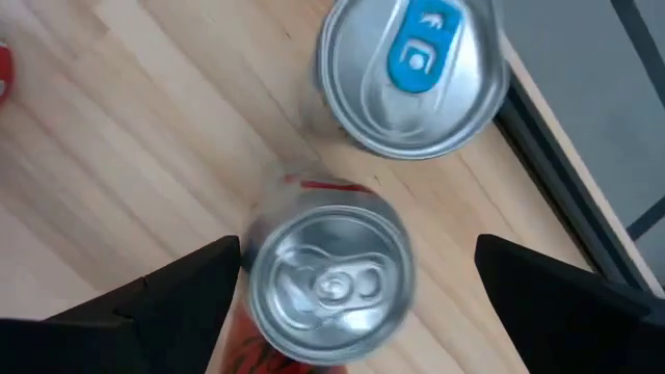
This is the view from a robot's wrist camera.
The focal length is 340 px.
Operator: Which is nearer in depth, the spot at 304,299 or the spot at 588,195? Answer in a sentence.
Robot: That's the spot at 304,299.
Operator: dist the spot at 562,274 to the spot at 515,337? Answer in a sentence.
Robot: The distance is about 24 millimeters.
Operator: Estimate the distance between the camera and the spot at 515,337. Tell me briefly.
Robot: Estimated at 88 millimeters.
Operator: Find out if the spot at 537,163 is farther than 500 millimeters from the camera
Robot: nope
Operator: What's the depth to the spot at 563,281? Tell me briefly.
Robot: 72 millimeters or so.
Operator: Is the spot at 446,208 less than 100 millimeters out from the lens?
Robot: nope
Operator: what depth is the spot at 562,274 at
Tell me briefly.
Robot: Around 74 millimeters.
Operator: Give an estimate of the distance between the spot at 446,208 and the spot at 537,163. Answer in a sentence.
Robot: The distance is about 69 millimeters.
